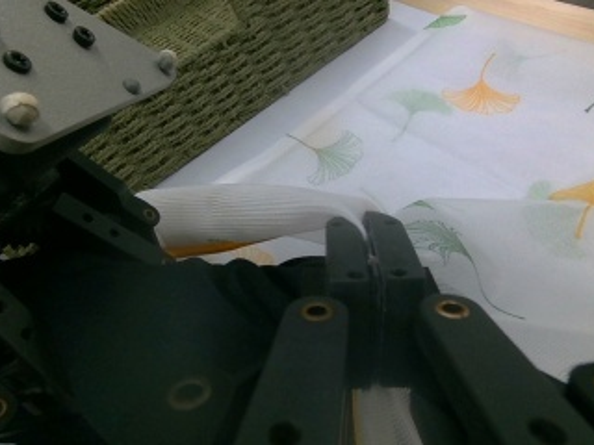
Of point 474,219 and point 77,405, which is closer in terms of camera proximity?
point 77,405

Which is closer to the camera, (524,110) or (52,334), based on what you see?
(52,334)

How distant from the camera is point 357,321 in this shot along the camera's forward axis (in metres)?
0.081

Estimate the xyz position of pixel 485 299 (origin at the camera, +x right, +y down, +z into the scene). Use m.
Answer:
(0.100, 0.041, 0.207)

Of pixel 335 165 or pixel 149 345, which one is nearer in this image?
pixel 149 345

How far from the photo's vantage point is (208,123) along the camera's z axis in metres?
0.329

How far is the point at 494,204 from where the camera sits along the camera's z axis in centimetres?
23.9

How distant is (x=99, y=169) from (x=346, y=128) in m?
0.196

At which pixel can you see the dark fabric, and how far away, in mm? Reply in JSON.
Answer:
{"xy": [156, 325], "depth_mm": 96}

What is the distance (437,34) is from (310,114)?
5.45 inches

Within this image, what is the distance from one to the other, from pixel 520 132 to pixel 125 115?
0.906 ft

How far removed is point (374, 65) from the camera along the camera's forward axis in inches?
13.67

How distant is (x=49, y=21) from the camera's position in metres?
0.093

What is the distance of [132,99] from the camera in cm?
10.3

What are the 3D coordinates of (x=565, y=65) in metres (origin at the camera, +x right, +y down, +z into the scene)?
(0.204, -0.120, 0.291)

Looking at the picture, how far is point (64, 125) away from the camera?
8.4 cm

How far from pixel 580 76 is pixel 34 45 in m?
0.334

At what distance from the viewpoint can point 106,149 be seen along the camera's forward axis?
0.969 feet

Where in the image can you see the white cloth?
(251,212)
